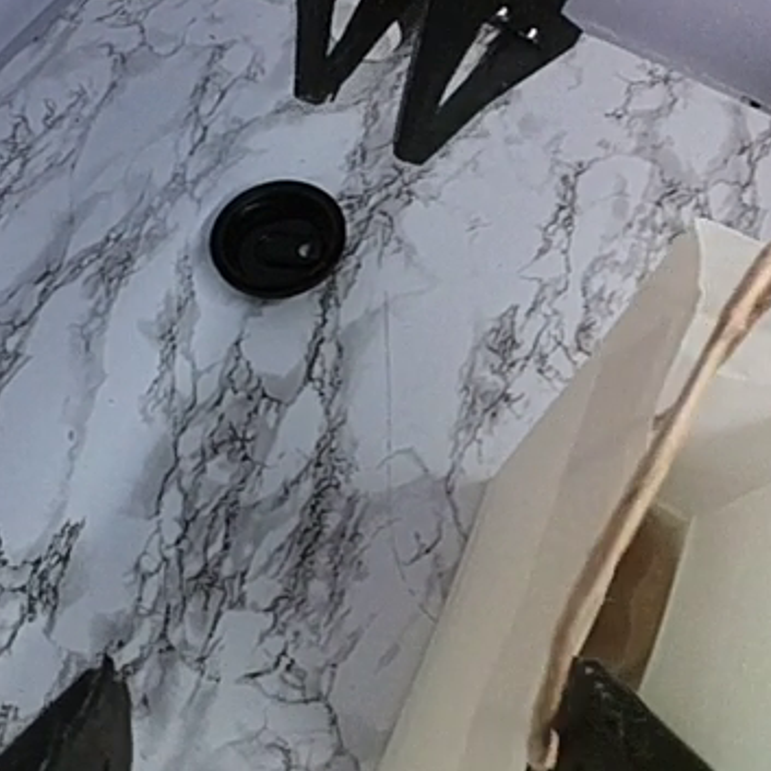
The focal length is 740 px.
Should you shift left or right to be lined up with the loose black round lid at 276,239? Left.
if the hand moves 600 mm straight ahead, does it still fall short of the loose black round lid at 276,239 No.
